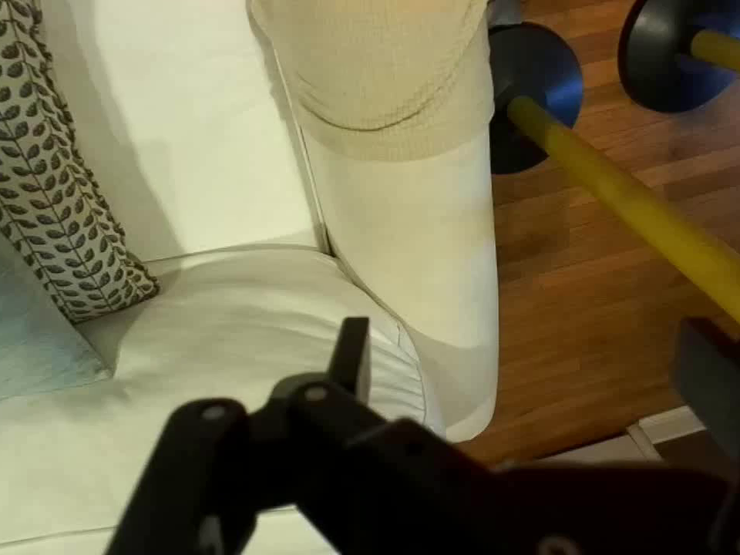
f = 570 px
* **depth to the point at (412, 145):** 664 millimeters
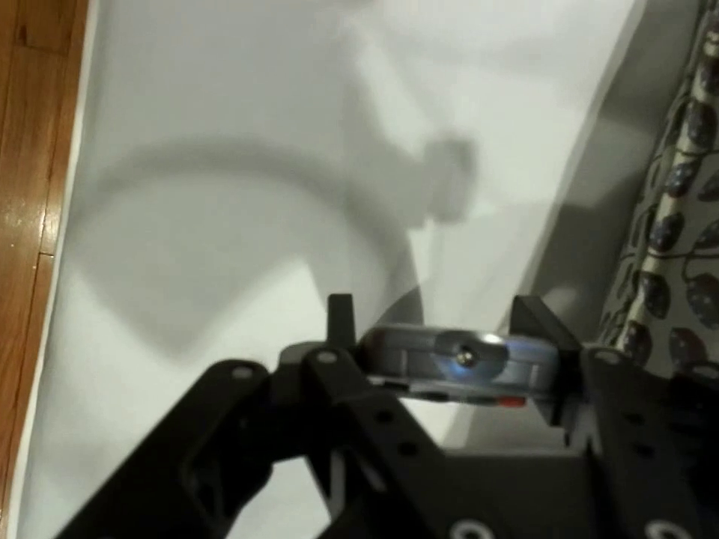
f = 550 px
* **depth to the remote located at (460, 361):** 142 millimeters
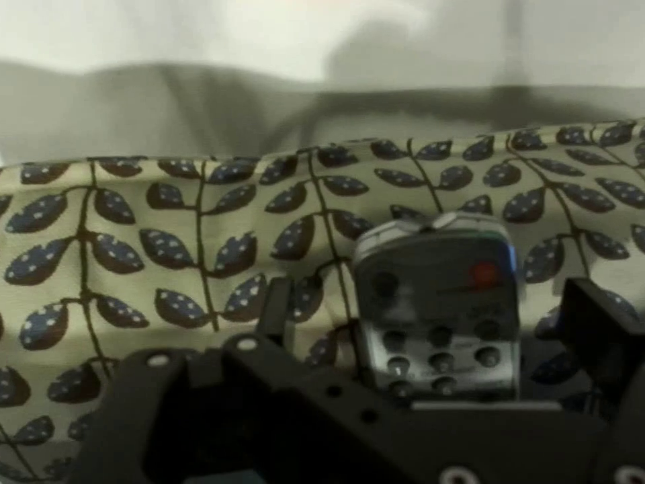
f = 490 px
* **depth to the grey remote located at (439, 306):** 145 millimeters
